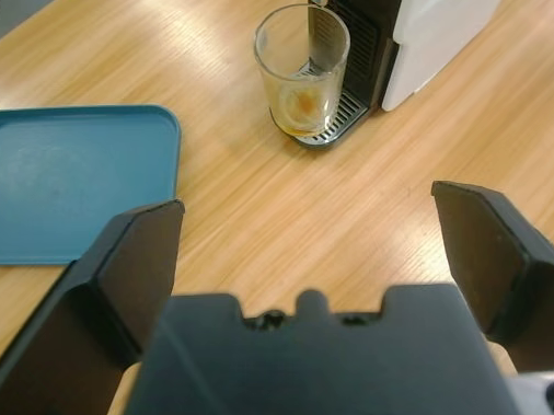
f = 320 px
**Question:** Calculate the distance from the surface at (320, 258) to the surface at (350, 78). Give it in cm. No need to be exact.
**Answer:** 18 cm

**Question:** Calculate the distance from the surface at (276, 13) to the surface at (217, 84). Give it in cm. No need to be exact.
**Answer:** 14 cm

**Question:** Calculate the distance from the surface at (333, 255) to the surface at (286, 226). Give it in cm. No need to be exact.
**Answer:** 5 cm

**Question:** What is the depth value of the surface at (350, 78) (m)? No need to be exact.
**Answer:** 0.32 m

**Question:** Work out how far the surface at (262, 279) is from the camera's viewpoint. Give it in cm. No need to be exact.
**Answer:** 31 cm

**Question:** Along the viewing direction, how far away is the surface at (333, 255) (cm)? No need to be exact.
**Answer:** 31 cm

